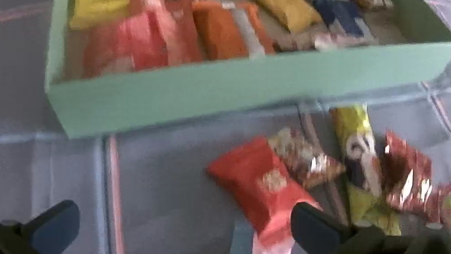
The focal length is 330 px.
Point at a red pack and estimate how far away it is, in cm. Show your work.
Position in the image: (250, 172)
Opposite edges: (241, 207), (287, 171)
Size in pixels = sqrt((287 - 241)**2 + (207 - 171)**2) = 58 px
Physical size ~ 3.8 cm
Distance = focal length * physical size / size in pixels = 330 * 3.8 / 58 = 21.6 cm
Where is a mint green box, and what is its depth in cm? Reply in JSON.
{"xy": [109, 104], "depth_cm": 21.4}
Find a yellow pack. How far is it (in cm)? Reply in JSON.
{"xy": [292, 11], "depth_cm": 31.0}
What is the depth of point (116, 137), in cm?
23.8
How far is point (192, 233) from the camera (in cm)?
20.1
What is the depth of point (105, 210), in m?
0.208
